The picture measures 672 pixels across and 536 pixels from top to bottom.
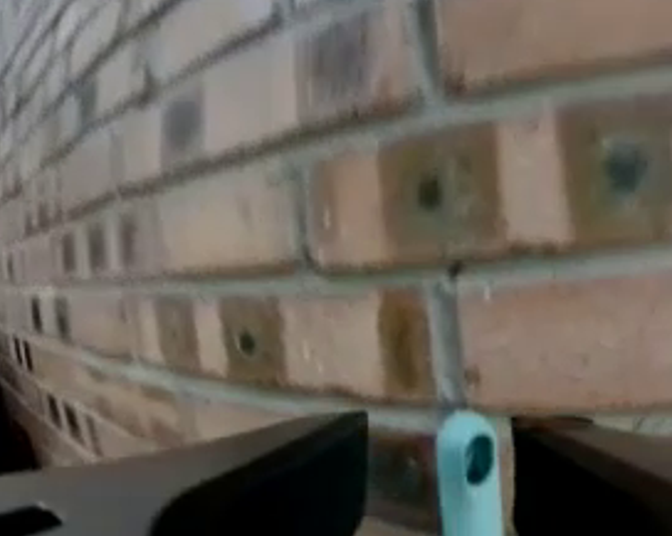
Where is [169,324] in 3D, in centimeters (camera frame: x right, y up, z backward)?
(-10.9, -3.7, -24.6)

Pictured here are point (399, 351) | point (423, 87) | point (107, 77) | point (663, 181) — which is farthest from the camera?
point (107, 77)

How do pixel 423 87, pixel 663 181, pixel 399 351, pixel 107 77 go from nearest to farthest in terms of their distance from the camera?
pixel 663 181 → pixel 423 87 → pixel 399 351 → pixel 107 77

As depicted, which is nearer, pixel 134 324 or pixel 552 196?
pixel 552 196

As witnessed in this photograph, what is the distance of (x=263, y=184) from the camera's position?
0.598 ft

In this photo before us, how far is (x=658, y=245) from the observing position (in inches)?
3.58

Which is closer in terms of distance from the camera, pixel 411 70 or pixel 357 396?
pixel 411 70

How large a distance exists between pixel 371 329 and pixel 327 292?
2.6 cm

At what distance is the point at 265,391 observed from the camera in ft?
0.657

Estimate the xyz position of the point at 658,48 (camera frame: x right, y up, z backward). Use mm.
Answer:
(102, 73, -79)

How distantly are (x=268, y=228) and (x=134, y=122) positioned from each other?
0.500 feet

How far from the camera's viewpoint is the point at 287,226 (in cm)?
17.7

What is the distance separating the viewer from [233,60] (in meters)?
0.187

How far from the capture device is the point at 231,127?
0.192 metres

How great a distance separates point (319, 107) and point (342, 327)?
0.319 feet

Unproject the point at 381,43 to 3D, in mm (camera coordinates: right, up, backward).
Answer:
(15, 92, -137)

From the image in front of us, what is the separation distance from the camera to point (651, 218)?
91 millimetres

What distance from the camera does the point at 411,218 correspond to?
14.1 cm

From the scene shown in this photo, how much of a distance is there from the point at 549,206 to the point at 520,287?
31 mm

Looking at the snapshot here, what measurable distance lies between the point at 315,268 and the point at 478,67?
4.25 inches

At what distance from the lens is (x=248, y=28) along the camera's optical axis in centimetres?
17.9

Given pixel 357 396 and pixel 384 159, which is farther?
pixel 357 396

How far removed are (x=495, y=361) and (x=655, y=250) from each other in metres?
0.070
